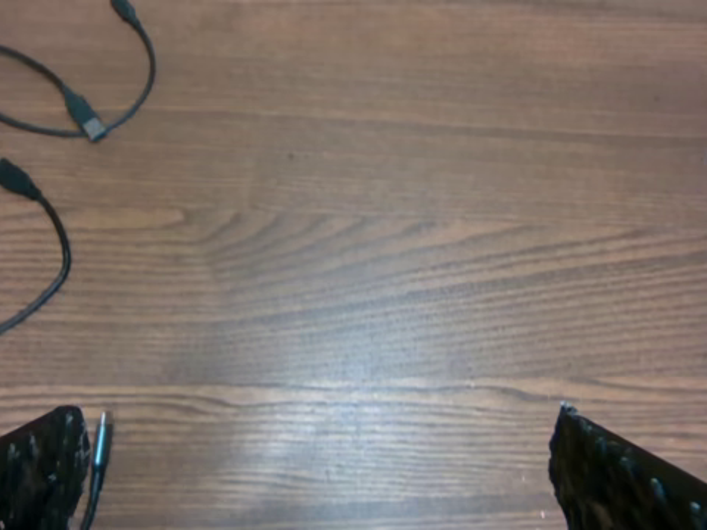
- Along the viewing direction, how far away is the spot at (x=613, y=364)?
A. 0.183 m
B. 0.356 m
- B
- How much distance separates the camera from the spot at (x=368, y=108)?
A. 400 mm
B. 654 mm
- A
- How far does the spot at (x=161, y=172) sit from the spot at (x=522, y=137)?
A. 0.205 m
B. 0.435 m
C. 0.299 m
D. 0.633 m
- C
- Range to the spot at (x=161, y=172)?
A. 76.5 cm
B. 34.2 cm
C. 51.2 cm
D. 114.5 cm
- B
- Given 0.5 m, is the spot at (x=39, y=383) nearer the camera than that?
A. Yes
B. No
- A
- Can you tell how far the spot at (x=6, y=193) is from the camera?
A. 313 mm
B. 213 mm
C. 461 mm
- A
